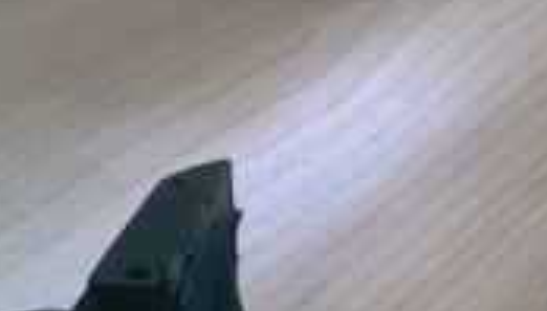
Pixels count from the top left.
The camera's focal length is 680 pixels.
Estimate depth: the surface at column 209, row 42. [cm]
About 18.2 centimeters.
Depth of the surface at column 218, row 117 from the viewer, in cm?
17.3 centimeters or so.
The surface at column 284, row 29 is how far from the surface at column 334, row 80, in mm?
Approximately 20 millimeters.
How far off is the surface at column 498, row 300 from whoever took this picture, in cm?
It's 16.3 centimeters away.
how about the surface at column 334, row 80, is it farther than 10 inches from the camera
Nope
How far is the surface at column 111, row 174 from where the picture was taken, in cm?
I'd estimate 16.2 centimeters.
